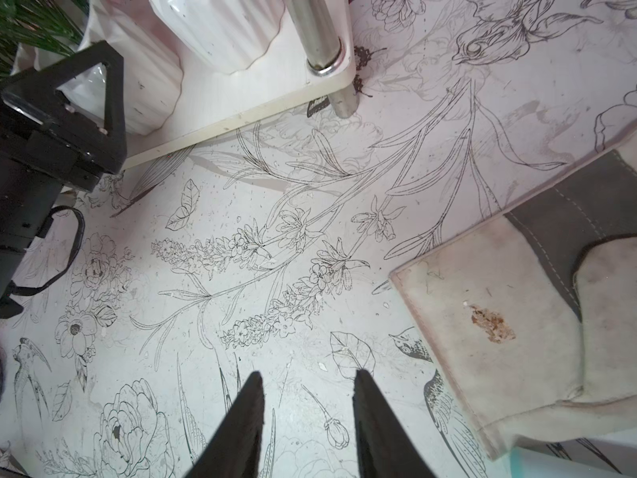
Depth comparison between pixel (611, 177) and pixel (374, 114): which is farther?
pixel (374, 114)
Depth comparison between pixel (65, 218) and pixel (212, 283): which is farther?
pixel (65, 218)
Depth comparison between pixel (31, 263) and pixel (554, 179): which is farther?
pixel (31, 263)
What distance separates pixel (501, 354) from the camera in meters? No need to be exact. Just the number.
0.19
